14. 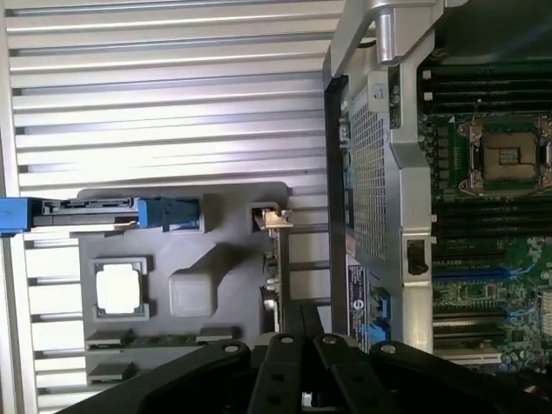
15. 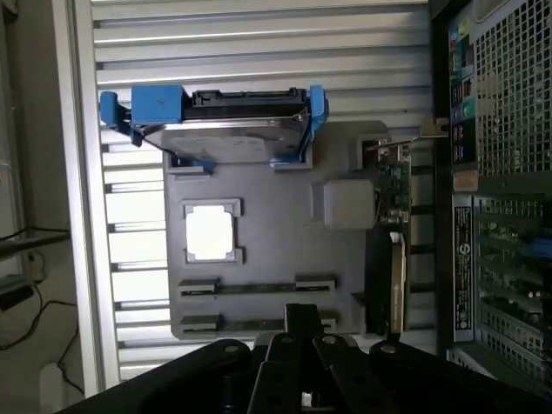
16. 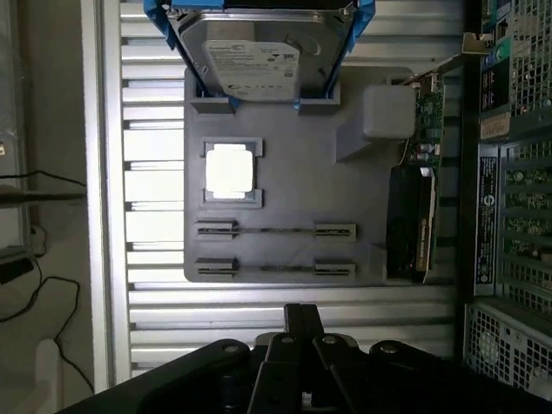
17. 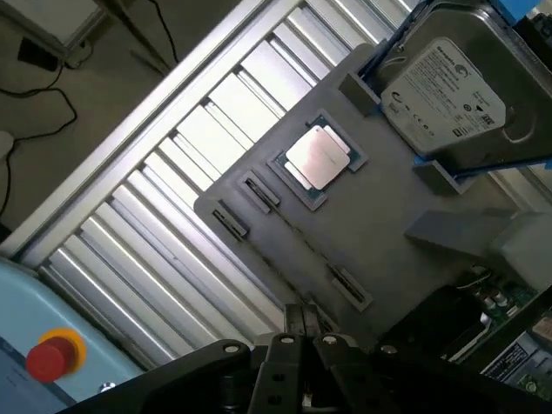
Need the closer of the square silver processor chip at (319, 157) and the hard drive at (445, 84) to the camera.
The hard drive
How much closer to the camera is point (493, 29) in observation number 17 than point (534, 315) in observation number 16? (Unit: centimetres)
11.8 centimeters
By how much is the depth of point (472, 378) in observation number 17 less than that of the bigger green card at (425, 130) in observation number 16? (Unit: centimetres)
17.8 centimeters
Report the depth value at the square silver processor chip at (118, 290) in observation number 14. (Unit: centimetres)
34.0 centimeters
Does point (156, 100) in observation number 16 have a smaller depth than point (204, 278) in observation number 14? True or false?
False
